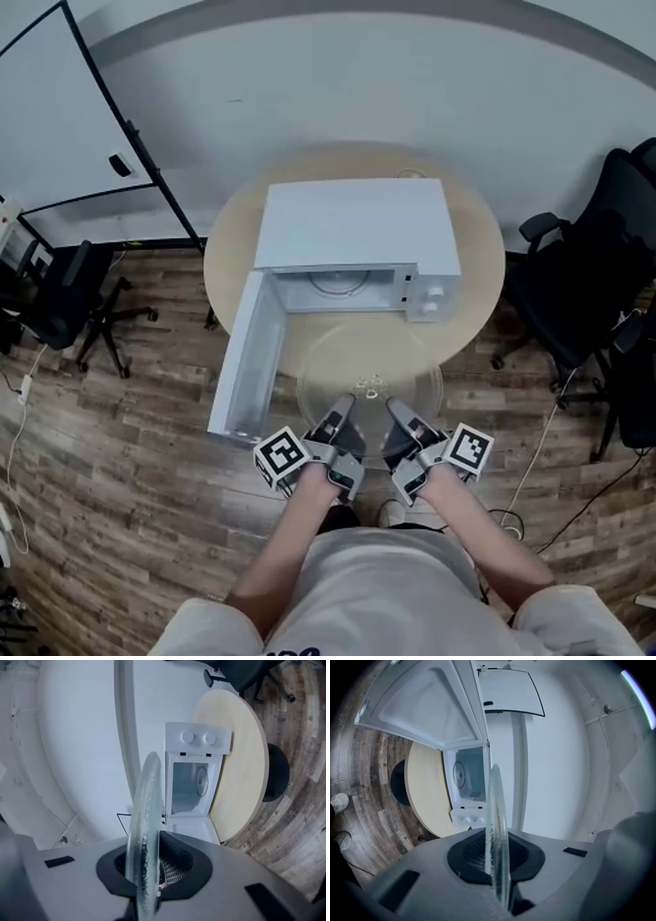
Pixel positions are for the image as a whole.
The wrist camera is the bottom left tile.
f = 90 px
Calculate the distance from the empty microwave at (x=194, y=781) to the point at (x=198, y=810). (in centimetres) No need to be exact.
The vector from the empty microwave at (x=194, y=781) to the point at (x=198, y=810) has a length of 21 centimeters.

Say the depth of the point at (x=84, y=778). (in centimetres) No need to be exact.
Along the camera's viewing axis, the point at (x=84, y=778) is 111 centimeters out.

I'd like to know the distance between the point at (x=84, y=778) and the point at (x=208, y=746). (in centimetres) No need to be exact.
The point at (x=84, y=778) and the point at (x=208, y=746) sit about 156 centimeters from each other.

